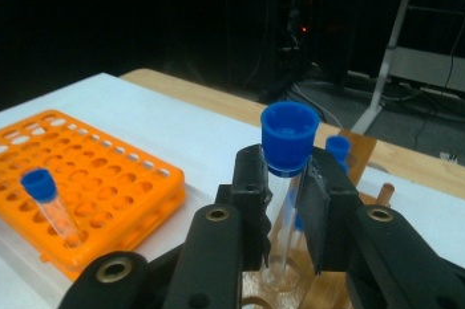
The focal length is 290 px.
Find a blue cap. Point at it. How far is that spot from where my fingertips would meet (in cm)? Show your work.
Where the fingertips would meet: pixel (276, 171), depth ≈ 11.2 cm
Blue cap: pixel (290, 118), depth ≈ 7.4 cm
Ahead = object depth - fingertip depth = 7.4 - 11.2 = -3.8 cm
Right of the fingertips ≈ 0.1 cm
Down from the fingertips ≈ -1.6 cm
Total distance = √(ahead² + right² + down²) = √((-3.8)² + 0.1² + (-1.6)²) = 4.1 cm
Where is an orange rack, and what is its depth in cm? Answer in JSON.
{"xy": [121, 188], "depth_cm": 26.6}
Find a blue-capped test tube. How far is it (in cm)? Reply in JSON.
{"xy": [37, 182], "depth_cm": 17.8}
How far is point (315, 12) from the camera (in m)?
1.902
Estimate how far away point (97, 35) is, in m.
1.225
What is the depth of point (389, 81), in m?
1.968
